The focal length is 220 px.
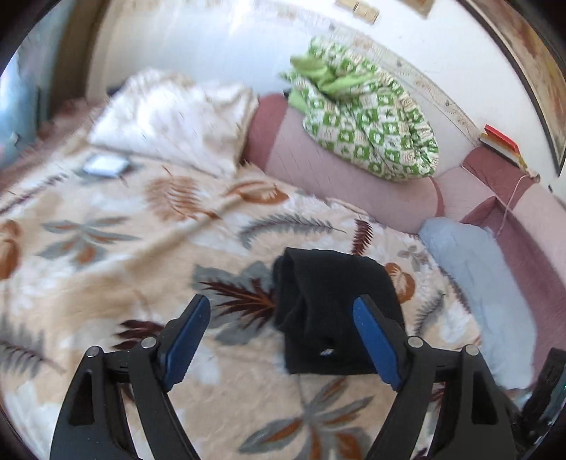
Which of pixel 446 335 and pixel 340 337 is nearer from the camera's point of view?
pixel 340 337

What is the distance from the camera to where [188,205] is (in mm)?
357

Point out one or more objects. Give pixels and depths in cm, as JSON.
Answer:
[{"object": "leaf-patterned blanket", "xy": [124, 248], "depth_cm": 23.5}, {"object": "black pants", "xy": [329, 311], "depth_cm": 22.9}]

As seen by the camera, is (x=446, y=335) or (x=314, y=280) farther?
(x=446, y=335)

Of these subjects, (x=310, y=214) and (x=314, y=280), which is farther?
(x=310, y=214)

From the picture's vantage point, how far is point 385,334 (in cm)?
7.5

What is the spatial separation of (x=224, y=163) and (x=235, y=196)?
110 millimetres

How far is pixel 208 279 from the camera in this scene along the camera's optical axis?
27.0 cm

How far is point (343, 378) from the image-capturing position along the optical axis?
0.746 feet

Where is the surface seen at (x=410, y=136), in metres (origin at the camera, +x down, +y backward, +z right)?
(-0.269, -0.457, 0.339)

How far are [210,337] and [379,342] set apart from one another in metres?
0.192

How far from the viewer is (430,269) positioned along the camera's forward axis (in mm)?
524

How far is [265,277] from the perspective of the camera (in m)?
0.312

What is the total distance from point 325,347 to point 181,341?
0.586ft

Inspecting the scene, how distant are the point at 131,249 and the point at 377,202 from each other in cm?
64.8

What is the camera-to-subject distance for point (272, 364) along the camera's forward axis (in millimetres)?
215

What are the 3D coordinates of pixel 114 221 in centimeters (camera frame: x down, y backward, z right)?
(-2.6, -25.8, -25.4)

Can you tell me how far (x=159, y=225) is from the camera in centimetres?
29.4
